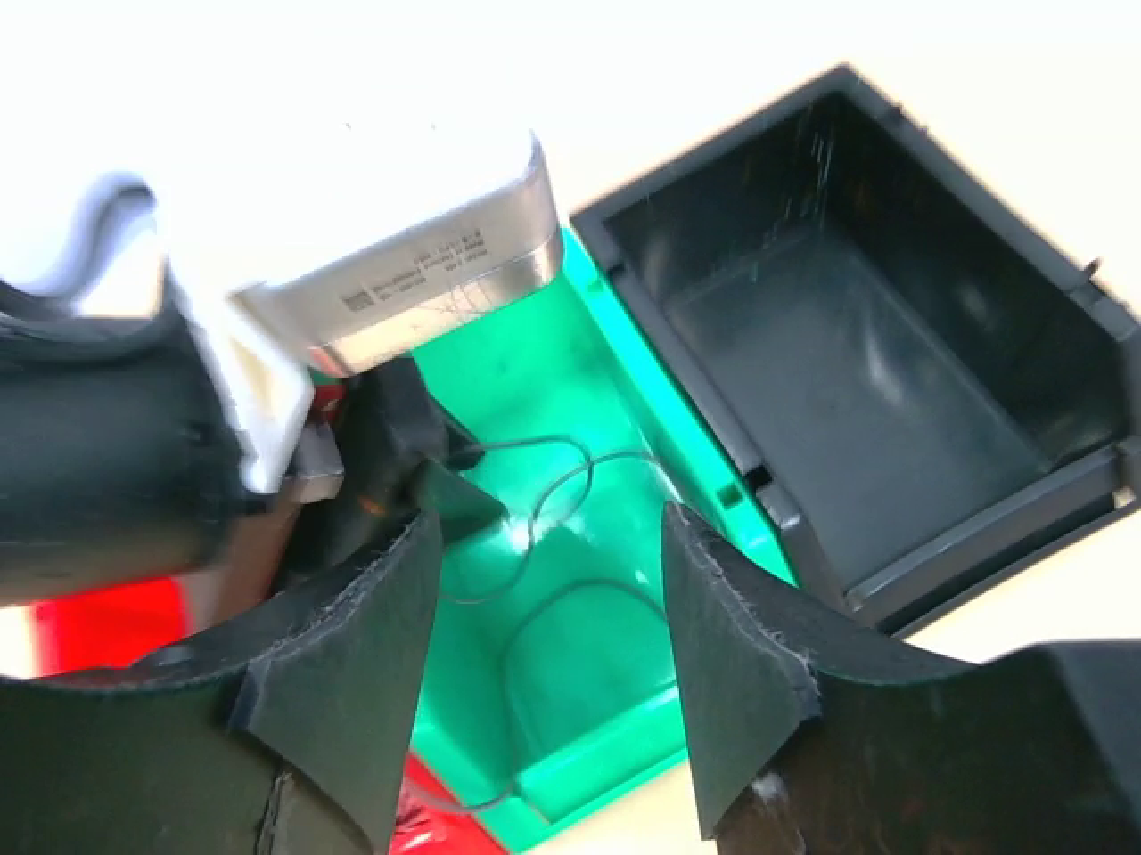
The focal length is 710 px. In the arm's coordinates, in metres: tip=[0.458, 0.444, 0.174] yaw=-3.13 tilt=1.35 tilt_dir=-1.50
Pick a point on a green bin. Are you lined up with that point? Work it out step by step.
Green bin: pixel (598, 668)
Spot straight below the gripper: (649, 642)
Error right in the image: about -0.021 m
Error up in the image: about -0.009 m
Image right, in the arm's axes = (cos(yaw), sin(yaw)) = (cos(-3.13), sin(-3.13)) = (-1.000, -0.012)
Image up, in the arm's axes = (-sin(yaw), cos(yaw)) = (0.012, -1.000)
Move = error right * image right + error up * image up = -0.021 * (-1.000, -0.012) + (-0.009) * (0.012, -1.000) = (0.021, 0.009) m
Goal = tip + move = (0.458, 0.444) + (0.021, 0.009) = (0.479, 0.453) m
Distance to move = sqrt(0.021^2 + 0.009^2) = 0.023 m
Lined up (within 0.02 m)? 0.023 >= 0.02, so no
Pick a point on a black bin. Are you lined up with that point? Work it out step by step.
Black bin: pixel (838, 358)
Spot straight below the gripper: (649, 642)
Error right in the image: about 0.086 m
Error up in the image: about 0.109 m
Image right, in the arm's axes = (cos(yaw), sin(yaw)) = (cos(-3.13), sin(-3.13)) = (-1.000, -0.012)
Image up, in the arm's axes = (-sin(yaw), cos(yaw)) = (0.012, -1.000)
Move = error right * image right + error up * image up = 0.086 * (-1.000, -0.012) + 0.109 * (0.012, -1.000) = (-0.085, -0.110) m
Goal = tip + move = (0.458, 0.444) + (-0.085, -0.110) = (0.373, 0.334) m
Distance to move = sqrt((-0.085)^2 + (-0.110)^2) = 0.139 m
Lined up (within 0.02 m)? 0.139 >= 0.02, so no
